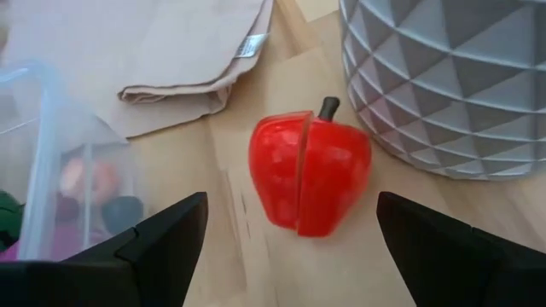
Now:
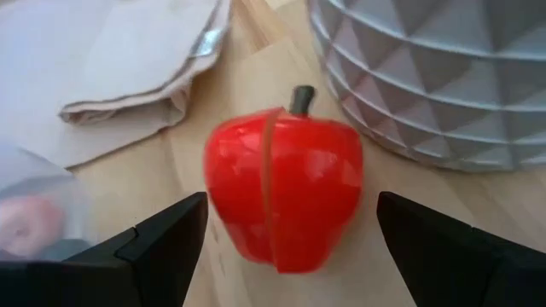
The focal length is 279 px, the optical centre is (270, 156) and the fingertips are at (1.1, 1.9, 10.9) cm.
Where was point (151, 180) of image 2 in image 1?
[193, 157]
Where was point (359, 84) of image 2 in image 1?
[374, 102]
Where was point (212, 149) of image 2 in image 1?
[257, 140]
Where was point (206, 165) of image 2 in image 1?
[251, 152]
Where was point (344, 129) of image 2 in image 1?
[359, 134]
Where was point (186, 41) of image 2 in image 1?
[231, 42]
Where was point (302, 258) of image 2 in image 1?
[316, 225]
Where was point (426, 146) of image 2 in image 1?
[420, 154]
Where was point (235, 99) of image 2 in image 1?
[269, 96]
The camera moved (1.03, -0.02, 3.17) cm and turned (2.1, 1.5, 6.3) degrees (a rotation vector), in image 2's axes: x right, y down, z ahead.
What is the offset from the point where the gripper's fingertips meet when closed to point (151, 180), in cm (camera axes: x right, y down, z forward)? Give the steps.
Same point in image 1: (193, 157)
Lens distortion: small
With the camera's turn undone = (193, 157) rotated by (-2.1, -1.5, -6.3) degrees = (186, 176)
Parallax in x = 186 - 151 = 35 px
Pixels from centre = 186 - 270 = -84 px
Depth = (focal length * move right - pixels from centre * move ahead) / parallax = (279 * 1.03 - (-84) * 3.17) / 35 = (287.37 - (-266.28)) / 35 = 553.65 / 35 = 15.8 cm
Right of the camera = (x - centre x) * depth / focal length = (151 - 270) * 15.8 / 279 = -6.7 cm
Down from the camera = (y - centre y) * depth / focal length = (180 - 156) * 15.8 / 279 = 1.4 cm
Offset = (right, down, depth) - fingertips = (-6.7, 1.4, 15.8) - (1.1, 1.9, 10.9) = (-7.8, -0.5, 4.9) cm
Would the fingertips close on that exact spot? no
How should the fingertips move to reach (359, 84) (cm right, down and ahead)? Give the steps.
Same point in image 1: (374, 102)
Lens distortion: small
With the camera's turn undone = (374, 102) rotated by (-2.1, -1.5, -6.3) degrees = (359, 102)
Parallax in y = 102 - 84 = 18 px
Pixels from centre = 102 - 156 = -54 px
Depth = (focal length * move down - pixels from centre * move ahead) / parallax = (279 * (-0.02) - (-54) * 3.17) / 18 = (-5.58 - (-171.18)) / 18 = 165.6 / 18 = 9.2 cm
Right of the camera = (x - centre x) * depth / focal length = (359 - 270) * 9.2 / 279 = 2.9 cm
Down from the camera = (y - centre y) * depth / focal length = (84 - 156) * 9.2 / 279 = -2.4 cm
Offset = (right, down, depth) - fingertips = (2.9, -2.4, 9.2) - (1.1, 1.9, 10.9) = (1.8, -4.3, -1.7) cm
Would the fingertips close on that exact spot? no
